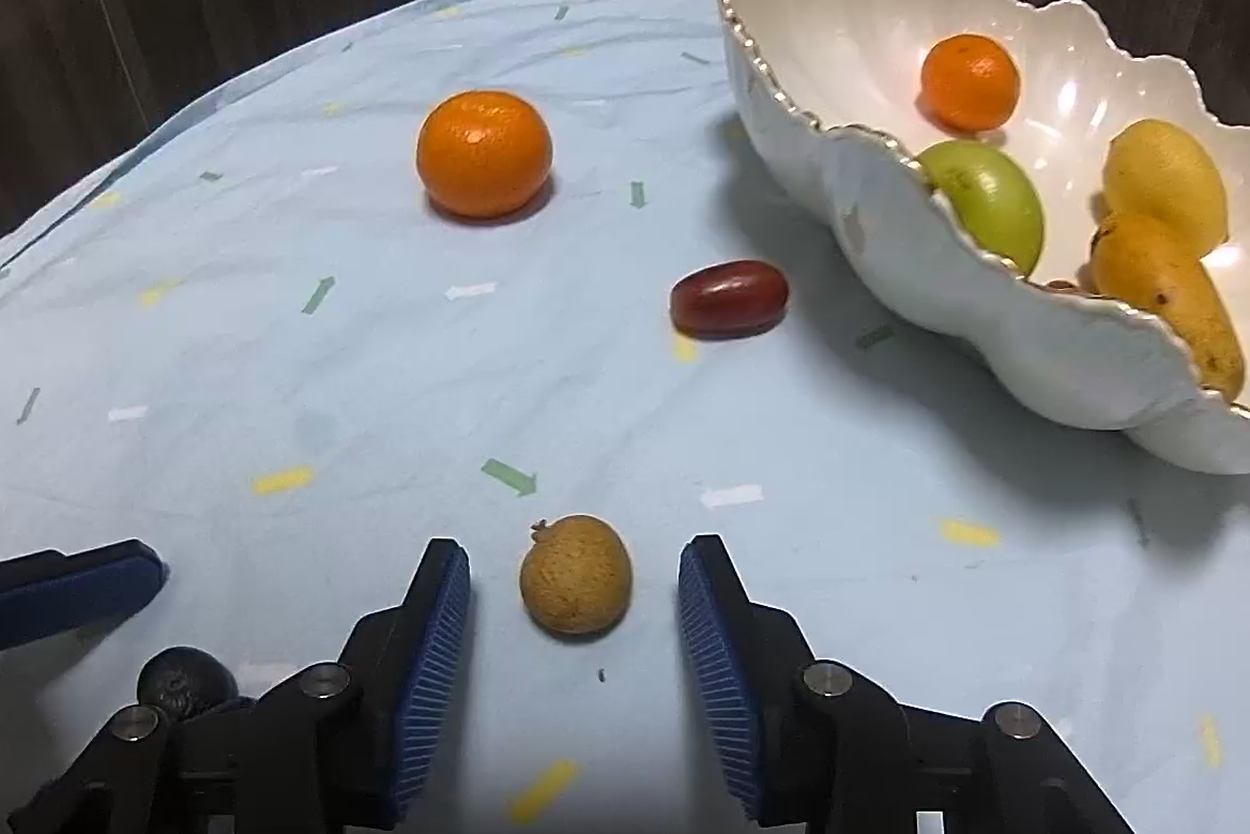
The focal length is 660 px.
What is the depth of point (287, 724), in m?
0.067
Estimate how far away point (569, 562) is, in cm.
12.0
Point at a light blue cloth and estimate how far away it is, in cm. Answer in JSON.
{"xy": [307, 394], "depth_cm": 16.8}
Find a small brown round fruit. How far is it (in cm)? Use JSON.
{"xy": [574, 574], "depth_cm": 11.9}
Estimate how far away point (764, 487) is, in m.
0.149
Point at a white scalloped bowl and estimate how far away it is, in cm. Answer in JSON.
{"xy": [1043, 342], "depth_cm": 11.2}
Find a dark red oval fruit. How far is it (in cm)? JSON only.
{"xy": [728, 298], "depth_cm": 17.2}
